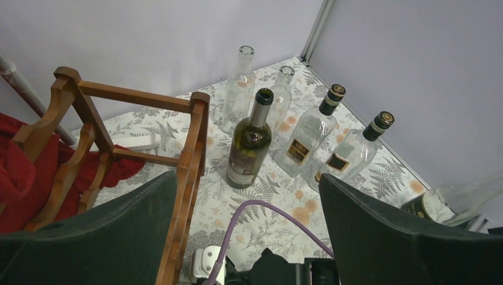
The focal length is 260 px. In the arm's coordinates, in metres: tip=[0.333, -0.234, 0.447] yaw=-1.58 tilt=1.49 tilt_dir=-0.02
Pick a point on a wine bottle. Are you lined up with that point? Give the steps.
Wine bottle: at (252, 130)
Going straight down, the gripper lands at: (218, 258)
Gap right in the image ≈ 0.042 m
Gap up in the image ≈ 0.212 m
Image right, in the arm's axes = (cos(yaw), sin(yaw)) = (cos(-1.58), sin(-1.58)) = (-0.009, -1.000)
Image up, in the arm's axes = (-sin(yaw), cos(yaw)) = (1.000, -0.009)
Move = gap right × image right + gap up × image up = 0.042 × (-0.009, -1.000) + 0.212 × (1.000, -0.009) = (0.212, -0.044) m
Target = tip + move = (0.333, -0.234) + (0.212, -0.044) = (0.545, -0.278) m
Distance to move = √(0.212² + (-0.044)²) = 0.217 m
Lined up (within 0.02 m)? 0.217 ≥ 0.02, so no
